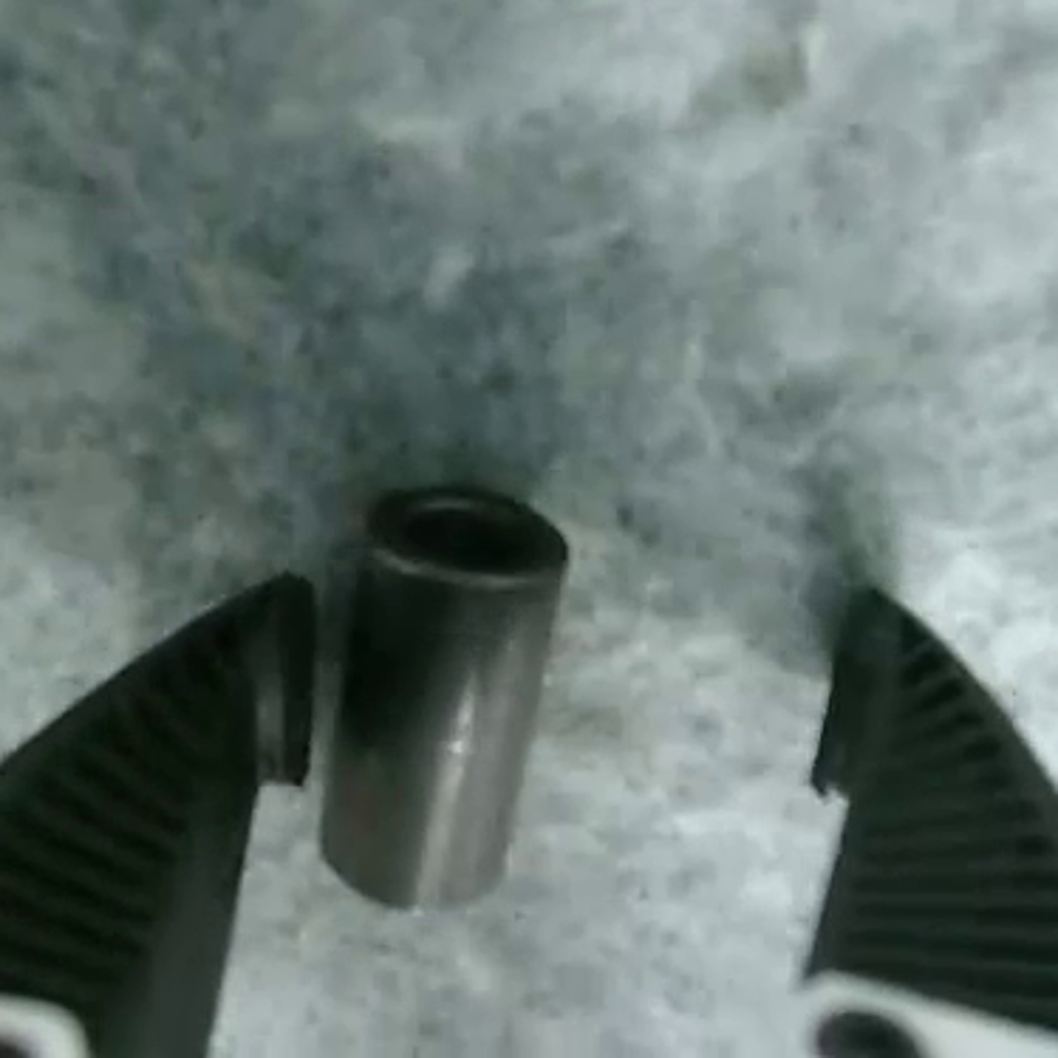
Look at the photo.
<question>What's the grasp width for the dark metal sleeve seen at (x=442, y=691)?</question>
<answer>Looks like 1.8 centimeters.</answer>
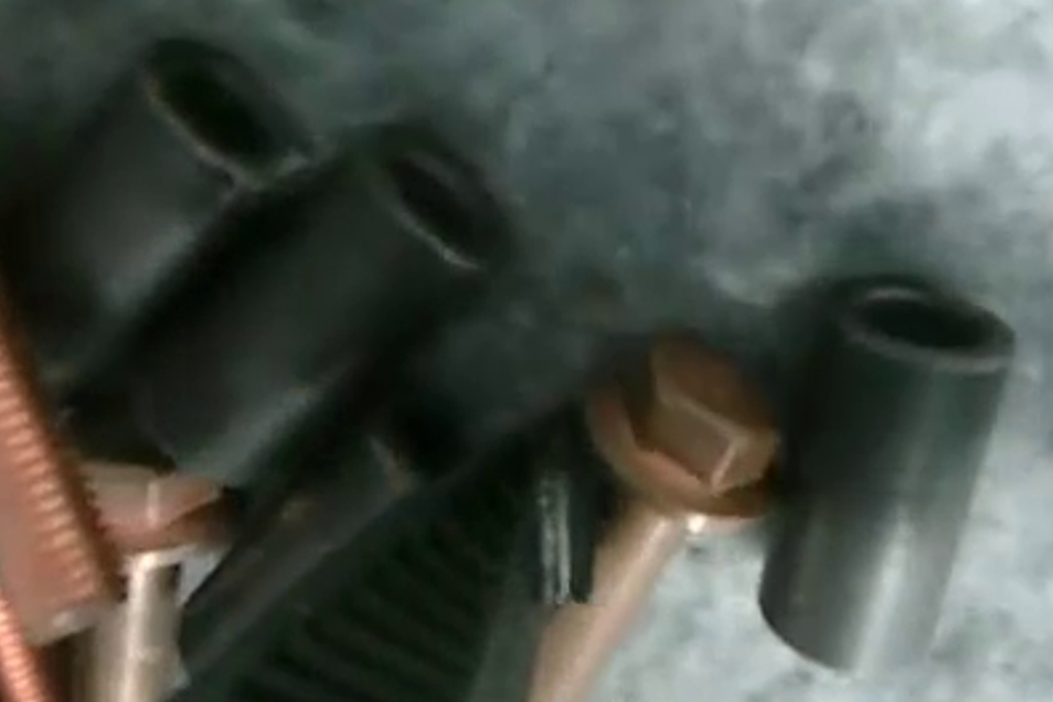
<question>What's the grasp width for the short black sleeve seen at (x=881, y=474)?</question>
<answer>Looks like 1.7 centimeters.</answer>
